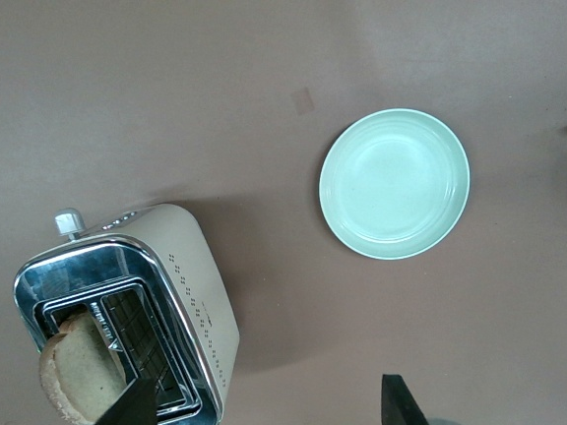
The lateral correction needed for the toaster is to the left.
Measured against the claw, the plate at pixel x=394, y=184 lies right.
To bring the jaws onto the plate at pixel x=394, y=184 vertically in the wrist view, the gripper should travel 107 mm up.
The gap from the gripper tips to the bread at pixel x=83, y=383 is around 283 mm.
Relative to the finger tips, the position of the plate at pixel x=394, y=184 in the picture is higher.
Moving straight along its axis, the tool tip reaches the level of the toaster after 192 mm.
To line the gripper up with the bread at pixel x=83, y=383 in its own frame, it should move 192 mm left and 90 mm down.
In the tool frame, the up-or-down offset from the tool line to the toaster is 17 mm up.
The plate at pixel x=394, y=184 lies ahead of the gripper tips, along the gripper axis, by 363 mm.
